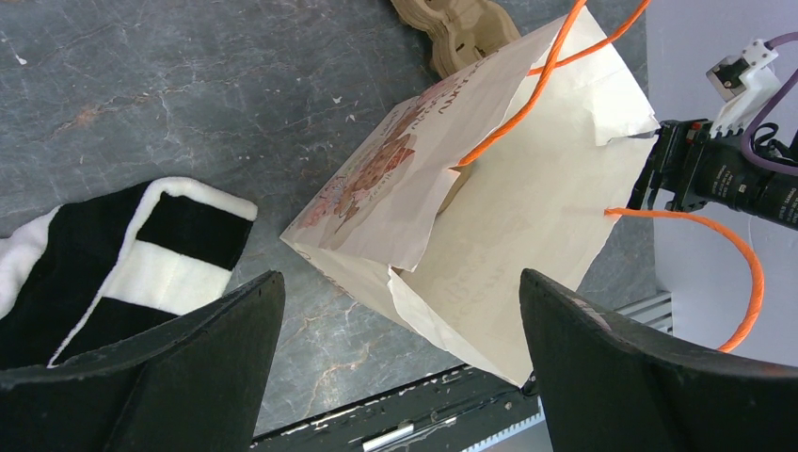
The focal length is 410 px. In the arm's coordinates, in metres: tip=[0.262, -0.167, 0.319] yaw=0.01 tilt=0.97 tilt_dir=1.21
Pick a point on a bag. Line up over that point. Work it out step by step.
Bag: pixel (430, 275)
Where the gripper would land: (260, 244)
Offset right in the image ≈ 0.130 m
Offset up in the image ≈ -0.026 m
Image right, in the arm's axes = (cos(yaw), sin(yaw)) = (cos(0.01), sin(0.01)) = (1.000, 0.010)
Image up, in the arm's axes = (-sin(yaw), cos(yaw)) = (-0.010, 1.000)
Move = offset right · image right + offset up · image up = 0.130 · (1.000, 0.010) + (-0.026) · (-0.010, 1.000) = (0.130, -0.025) m
Target = tip + move = (0.262, -0.167) + (0.130, -0.025) = (0.392, -0.192) m
Length of the move = √(0.130² + (-0.025)²) = 0.132 m
Lined up already (within 0.02 m)? 0.132 ≥ 0.02, so no
